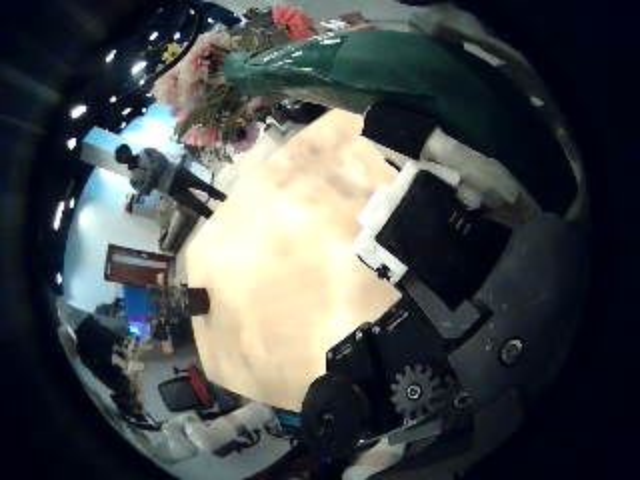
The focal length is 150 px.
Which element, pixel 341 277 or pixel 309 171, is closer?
pixel 341 277

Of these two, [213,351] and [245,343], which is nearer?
[245,343]

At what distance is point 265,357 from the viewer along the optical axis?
1.047ft

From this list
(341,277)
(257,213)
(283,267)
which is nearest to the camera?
(341,277)

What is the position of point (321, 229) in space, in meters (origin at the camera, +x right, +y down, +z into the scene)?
(0.013, -0.015, 0.315)

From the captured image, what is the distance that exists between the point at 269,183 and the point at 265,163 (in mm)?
104

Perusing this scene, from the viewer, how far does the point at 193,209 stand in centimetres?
137.6

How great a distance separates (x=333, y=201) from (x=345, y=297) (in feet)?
0.636

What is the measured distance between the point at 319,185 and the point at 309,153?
0.120 meters

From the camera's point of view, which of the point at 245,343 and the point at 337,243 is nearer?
the point at 337,243

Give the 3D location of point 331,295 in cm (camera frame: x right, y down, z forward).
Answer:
(3.1, 11.2, 27.5)

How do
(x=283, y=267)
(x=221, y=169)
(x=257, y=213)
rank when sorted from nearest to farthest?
(x=283, y=267), (x=257, y=213), (x=221, y=169)

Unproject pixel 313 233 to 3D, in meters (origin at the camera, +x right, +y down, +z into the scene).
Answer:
(-0.003, -0.007, 0.323)

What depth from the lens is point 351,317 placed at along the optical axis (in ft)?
0.810

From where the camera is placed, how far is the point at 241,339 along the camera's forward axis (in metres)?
0.374

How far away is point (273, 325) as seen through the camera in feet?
1.072

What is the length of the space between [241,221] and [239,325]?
0.333 metres

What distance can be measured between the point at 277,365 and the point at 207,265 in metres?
0.486

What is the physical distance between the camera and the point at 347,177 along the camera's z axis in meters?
0.309

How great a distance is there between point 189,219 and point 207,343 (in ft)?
9.569

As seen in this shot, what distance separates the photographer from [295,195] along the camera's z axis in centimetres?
37.2

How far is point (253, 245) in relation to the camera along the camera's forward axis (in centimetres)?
41.6

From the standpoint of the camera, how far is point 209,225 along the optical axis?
61.2cm
